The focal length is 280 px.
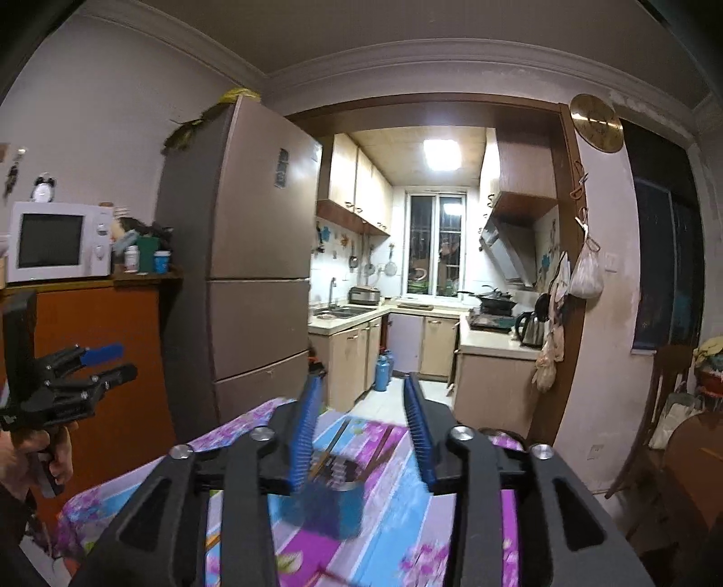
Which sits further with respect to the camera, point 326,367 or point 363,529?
point 326,367

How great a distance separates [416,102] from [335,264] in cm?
194.2

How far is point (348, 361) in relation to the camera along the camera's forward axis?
203.4cm

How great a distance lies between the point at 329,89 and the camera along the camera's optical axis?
1.288m

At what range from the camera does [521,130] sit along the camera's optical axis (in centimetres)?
117.5

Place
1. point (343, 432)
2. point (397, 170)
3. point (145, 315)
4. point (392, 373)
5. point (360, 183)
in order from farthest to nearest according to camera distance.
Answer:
point (392, 373)
point (397, 170)
point (360, 183)
point (145, 315)
point (343, 432)

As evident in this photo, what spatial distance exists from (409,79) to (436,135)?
2.847 ft

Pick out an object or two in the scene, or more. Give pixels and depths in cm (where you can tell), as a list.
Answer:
- white microwave (59, 242)
- blue utensil holder (337, 506): 32.0 cm
- tall brown fridge (253, 253): 94.9 cm
- orange cabinet (109, 361)
- wooden chair (664, 407)

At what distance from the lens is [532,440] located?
126.4 cm

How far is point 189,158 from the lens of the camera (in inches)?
34.58

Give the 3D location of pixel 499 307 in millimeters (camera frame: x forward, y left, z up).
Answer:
(1908, -1045, 1)

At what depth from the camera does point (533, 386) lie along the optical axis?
4.285 ft

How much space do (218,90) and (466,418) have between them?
99.02 inches

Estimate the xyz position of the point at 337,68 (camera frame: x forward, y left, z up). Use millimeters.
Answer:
(1222, 137, 1450)

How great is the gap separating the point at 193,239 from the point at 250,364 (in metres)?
0.510

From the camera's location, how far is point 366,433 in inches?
27.00

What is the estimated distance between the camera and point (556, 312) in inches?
43.31

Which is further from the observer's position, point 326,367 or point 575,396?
point 326,367
